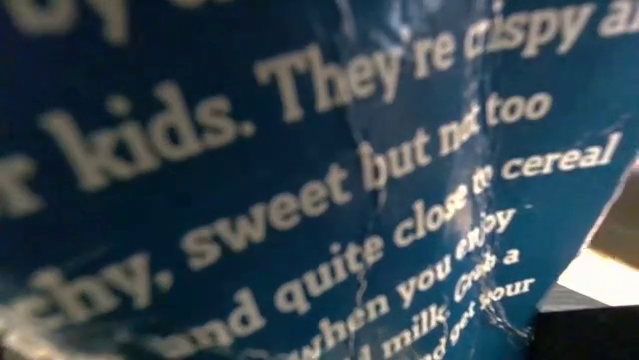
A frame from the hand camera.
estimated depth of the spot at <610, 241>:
52.7 cm.
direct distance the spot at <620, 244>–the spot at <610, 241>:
1.3 cm.
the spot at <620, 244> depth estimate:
51.5 cm.
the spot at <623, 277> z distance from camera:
49.9 cm.
